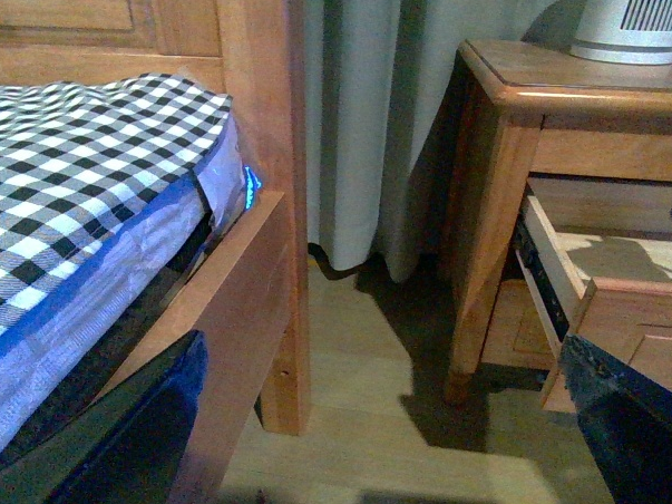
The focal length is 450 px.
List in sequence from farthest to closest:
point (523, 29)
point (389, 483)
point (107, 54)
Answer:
point (523, 29)
point (389, 483)
point (107, 54)

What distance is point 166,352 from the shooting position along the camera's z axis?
3.56 inches

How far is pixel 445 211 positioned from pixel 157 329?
700mm

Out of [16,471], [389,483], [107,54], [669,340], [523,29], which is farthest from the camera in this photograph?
[523,29]

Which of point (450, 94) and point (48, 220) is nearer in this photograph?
point (48, 220)

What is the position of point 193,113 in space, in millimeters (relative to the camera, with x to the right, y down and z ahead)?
(-110, -107, 345)

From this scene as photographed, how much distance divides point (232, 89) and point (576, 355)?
0.365 m

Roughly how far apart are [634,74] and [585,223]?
0.169 meters

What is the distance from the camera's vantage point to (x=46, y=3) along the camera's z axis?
15.24 inches

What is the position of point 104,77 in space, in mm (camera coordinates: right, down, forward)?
(-212, -159, 408)

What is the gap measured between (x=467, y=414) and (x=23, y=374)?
2.091 feet

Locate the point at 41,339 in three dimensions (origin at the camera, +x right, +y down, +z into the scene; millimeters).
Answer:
(-125, 37, 189)

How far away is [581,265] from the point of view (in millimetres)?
469

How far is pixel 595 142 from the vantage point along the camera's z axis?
44.0 cm

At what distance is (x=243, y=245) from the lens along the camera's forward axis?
1.120 ft

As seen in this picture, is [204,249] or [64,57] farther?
[64,57]

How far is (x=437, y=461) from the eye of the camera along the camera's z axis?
62.0cm

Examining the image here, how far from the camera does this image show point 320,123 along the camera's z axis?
0.818 m

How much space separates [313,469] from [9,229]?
534 mm

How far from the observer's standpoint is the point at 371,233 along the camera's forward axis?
0.944 m

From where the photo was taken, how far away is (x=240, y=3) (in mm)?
352

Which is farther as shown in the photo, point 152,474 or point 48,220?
point 48,220

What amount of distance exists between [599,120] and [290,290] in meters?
0.355
